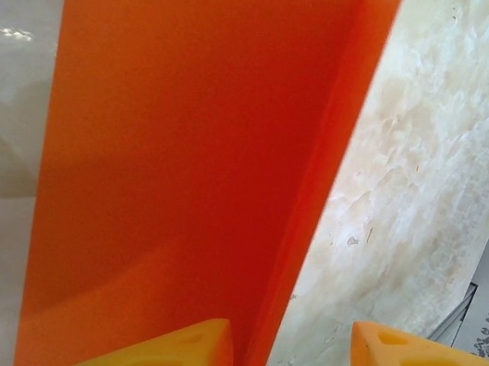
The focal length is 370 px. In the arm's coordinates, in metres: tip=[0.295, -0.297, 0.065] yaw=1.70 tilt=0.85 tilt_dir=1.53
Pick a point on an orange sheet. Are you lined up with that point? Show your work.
Orange sheet: at (208, 97)
Going straight down, the gripper lands at: (184, 255)
Error right in the image ≈ 0.017 m
Error up in the image ≈ 0.049 m
Image right, in the arm's axes = (cos(yaw), sin(yaw)) = (cos(1.70), sin(1.70)) = (-0.129, 0.992)
Image up, in the arm's axes = (-sin(yaw), cos(yaw)) = (-0.992, -0.129)
Move = error right · image right + error up · image up = 0.017 · (-0.129, 0.992) + 0.049 · (-0.992, -0.129) = (-0.051, 0.011) m
Target = tip + move = (0.295, -0.297) + (-0.051, 0.011) = (0.244, -0.286) m
Length of the move = √((-0.051)² + 0.011²) = 0.052 m
Lined up (within 0.02 m)? 0.052 ≥ 0.02, so no
